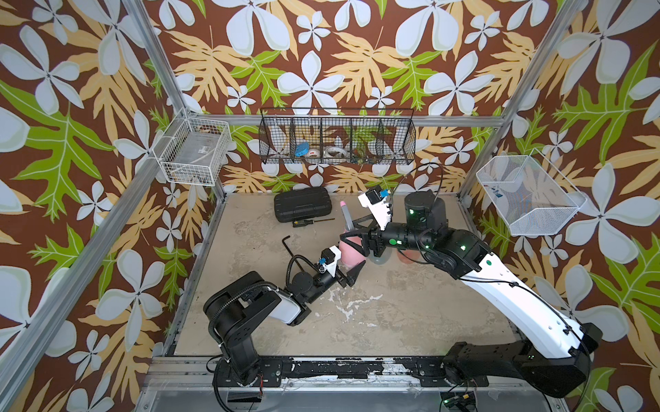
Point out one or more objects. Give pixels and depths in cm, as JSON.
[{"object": "blue tape roll", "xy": [302, 149], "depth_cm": 96.6}, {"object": "black yellow screwdriver", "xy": [297, 223], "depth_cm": 109.5}, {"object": "black plastic tool case", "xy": [309, 202], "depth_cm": 112.9}, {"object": "white tape roll", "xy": [334, 152], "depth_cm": 100.5}]
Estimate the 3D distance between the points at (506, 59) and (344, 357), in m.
1.08
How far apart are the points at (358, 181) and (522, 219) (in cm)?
67.4
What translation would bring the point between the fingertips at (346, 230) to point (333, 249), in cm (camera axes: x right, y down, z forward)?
-2.9, 5.6, 6.7
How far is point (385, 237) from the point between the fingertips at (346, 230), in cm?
11.1
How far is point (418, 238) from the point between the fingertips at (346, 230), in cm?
17.8
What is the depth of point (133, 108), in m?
0.70
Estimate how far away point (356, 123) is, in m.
0.95
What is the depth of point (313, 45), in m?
0.78
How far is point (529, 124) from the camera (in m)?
0.86
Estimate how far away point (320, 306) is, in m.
0.89
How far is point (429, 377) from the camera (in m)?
0.74
